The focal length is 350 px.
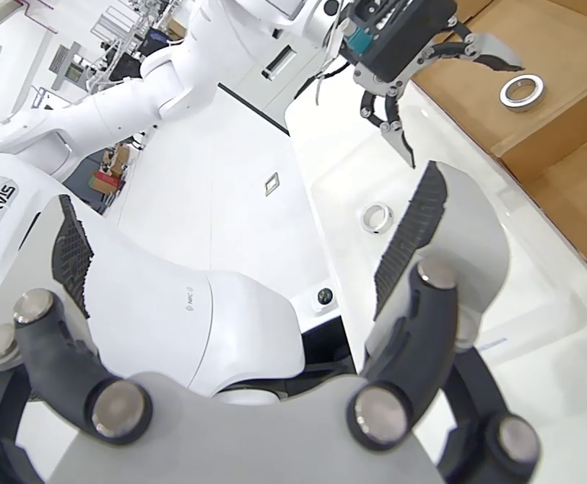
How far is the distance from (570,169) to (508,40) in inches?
9.43

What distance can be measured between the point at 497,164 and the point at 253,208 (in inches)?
83.09

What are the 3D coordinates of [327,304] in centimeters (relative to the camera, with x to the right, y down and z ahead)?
(7.8, 17.0, 100.6)

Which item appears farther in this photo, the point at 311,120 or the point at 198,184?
the point at 198,184

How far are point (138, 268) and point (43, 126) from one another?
0.804 feet

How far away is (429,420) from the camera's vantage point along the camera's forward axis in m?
0.424

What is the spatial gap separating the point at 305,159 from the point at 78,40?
619.2 cm

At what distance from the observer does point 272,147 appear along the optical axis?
2542 millimetres

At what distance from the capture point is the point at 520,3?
1.622ft

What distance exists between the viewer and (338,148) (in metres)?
0.715

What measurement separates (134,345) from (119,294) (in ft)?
0.216

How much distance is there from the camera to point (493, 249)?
0.273 ft

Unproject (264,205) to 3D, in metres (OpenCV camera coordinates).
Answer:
(-0.230, -0.239, 2.352)

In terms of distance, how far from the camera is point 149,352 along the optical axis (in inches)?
17.85

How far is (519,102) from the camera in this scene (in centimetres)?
44.2

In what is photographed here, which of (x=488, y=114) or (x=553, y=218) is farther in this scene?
(x=488, y=114)

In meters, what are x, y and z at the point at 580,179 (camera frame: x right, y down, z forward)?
(0.305, -0.064, 0.381)

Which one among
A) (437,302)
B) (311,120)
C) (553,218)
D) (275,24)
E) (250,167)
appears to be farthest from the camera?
(250,167)

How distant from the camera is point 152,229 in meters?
3.591

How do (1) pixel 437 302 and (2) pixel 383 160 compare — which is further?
(2) pixel 383 160

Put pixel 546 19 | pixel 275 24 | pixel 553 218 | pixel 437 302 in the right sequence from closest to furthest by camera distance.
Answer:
pixel 437 302, pixel 275 24, pixel 553 218, pixel 546 19

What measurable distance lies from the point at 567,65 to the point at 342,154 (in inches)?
14.92

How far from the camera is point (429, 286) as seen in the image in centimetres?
7.9
